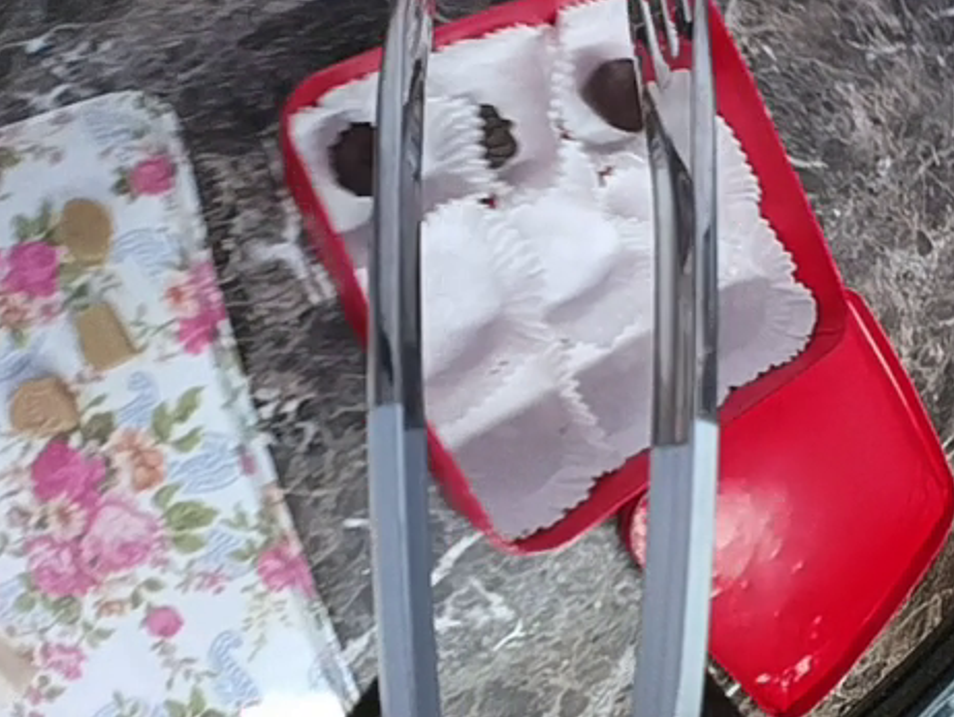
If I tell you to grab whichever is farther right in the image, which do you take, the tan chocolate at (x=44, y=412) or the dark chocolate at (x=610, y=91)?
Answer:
the dark chocolate
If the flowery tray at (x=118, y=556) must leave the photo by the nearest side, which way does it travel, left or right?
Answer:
left
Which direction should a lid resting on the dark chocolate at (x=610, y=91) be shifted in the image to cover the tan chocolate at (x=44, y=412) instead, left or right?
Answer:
left
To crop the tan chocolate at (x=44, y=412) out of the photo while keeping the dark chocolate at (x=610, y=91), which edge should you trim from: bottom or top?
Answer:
bottom
